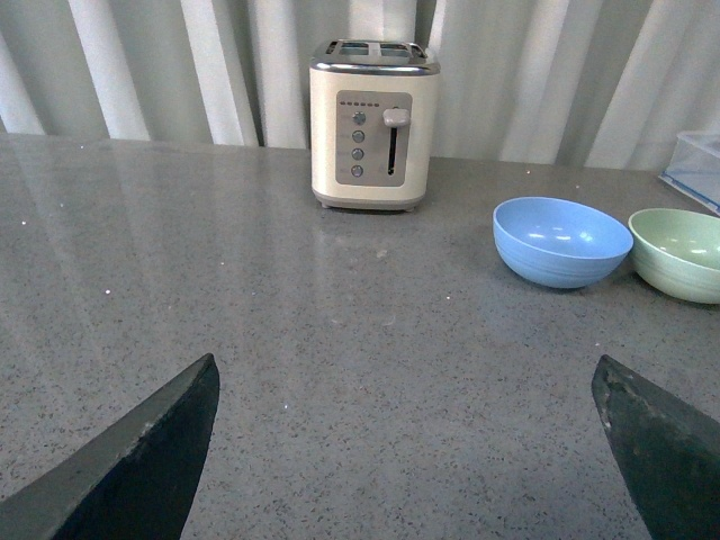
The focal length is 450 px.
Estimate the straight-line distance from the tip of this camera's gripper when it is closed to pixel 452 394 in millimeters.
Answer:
245

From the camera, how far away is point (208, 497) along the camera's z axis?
25.8 cm

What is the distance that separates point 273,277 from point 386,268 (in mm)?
116

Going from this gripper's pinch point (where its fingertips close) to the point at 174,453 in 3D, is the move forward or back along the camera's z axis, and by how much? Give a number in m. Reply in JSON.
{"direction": "back", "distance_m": 0.022}

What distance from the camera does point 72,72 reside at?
0.768 m

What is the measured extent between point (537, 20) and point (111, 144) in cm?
72.8

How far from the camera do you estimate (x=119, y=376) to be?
1.091ft

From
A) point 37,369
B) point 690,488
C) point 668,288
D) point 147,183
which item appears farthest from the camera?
point 147,183

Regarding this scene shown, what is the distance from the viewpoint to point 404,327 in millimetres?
392

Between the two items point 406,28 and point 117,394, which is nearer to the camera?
point 117,394

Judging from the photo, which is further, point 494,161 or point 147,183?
point 494,161

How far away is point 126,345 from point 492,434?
0.946 feet

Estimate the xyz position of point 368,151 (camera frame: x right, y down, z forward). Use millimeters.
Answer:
(10, -146, 522)

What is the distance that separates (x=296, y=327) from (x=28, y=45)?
2.469ft

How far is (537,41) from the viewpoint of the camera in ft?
2.172

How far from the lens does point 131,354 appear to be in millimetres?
352

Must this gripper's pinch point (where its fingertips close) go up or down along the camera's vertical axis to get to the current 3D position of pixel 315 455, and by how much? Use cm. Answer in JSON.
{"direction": "down", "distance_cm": 9.2}

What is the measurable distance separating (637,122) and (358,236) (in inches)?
21.37

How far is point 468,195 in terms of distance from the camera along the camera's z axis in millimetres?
646

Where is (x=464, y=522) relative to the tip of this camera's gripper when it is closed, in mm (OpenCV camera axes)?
(50, 117, 149)

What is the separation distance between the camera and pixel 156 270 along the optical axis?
0.455 m

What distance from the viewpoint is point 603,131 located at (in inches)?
29.33

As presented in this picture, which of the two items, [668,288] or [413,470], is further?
[668,288]

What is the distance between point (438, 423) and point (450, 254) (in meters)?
0.234

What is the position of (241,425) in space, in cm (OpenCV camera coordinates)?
(-7.9, 10.0, 30.0)

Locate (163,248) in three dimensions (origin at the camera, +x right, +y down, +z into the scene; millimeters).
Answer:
(-217, -32, 495)

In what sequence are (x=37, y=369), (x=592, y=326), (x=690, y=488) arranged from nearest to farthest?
(x=690, y=488), (x=37, y=369), (x=592, y=326)
